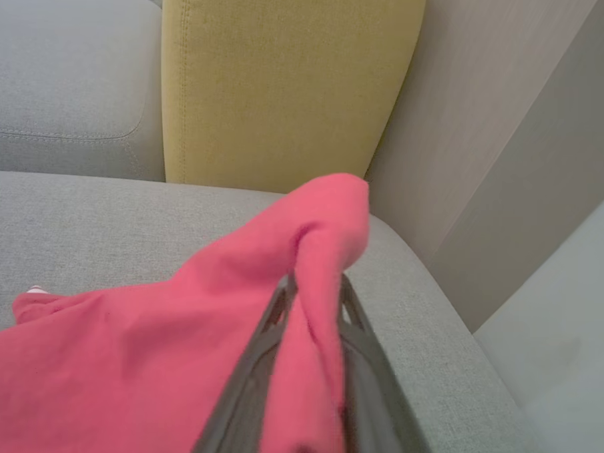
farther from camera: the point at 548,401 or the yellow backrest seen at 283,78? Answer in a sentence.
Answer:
The more distant is the point at 548,401.
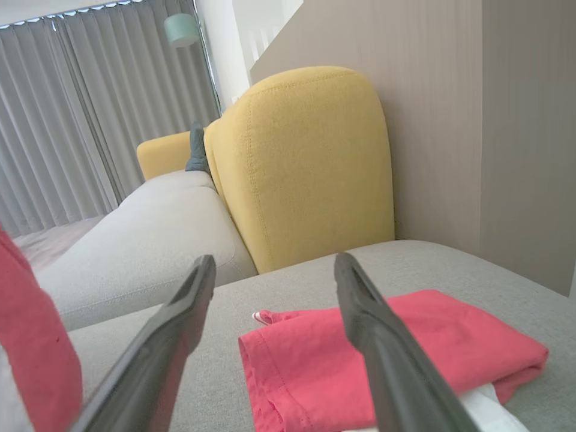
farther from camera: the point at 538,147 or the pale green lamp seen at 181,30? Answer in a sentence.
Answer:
The more distant is the pale green lamp seen at 181,30.
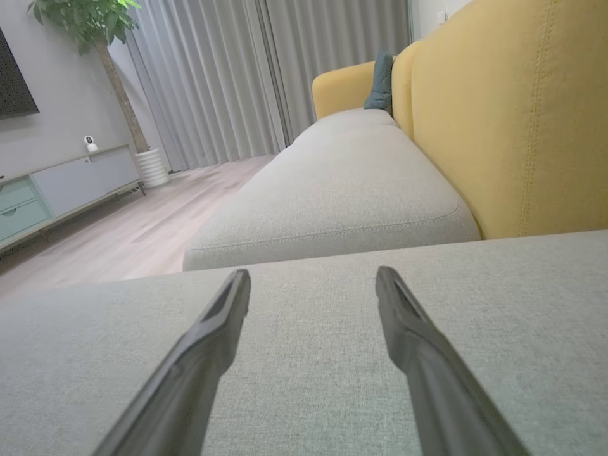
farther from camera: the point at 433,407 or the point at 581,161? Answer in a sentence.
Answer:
The more distant is the point at 581,161.
